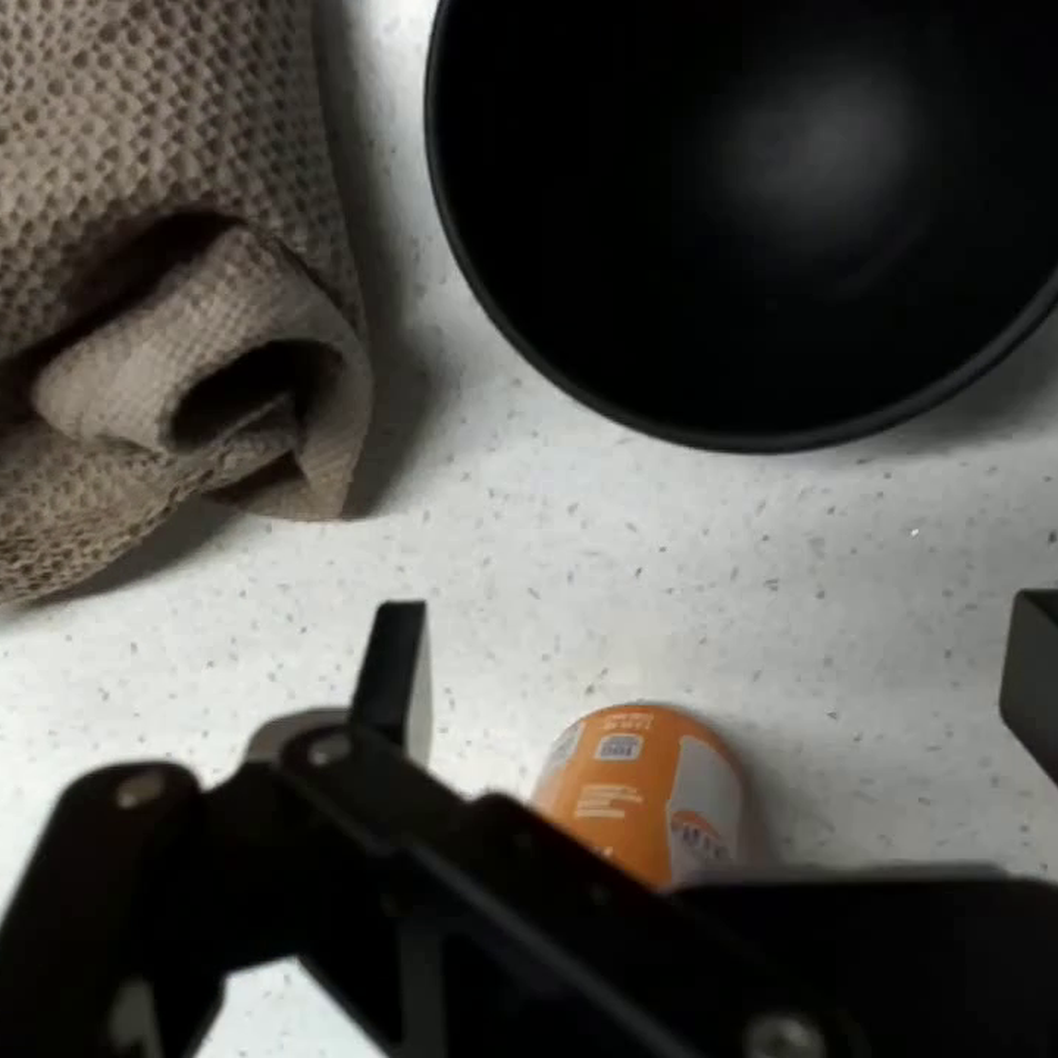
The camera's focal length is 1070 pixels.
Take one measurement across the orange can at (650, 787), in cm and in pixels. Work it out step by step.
Real size ~ 5.4 cm
Edges: (563, 733), (743, 846)
Size in pixels = sqrt((743 - 563)**2 + (846 - 733)**2) = 213 px
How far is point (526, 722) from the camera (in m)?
0.298
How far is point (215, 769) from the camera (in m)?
0.327
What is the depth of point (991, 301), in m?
0.198
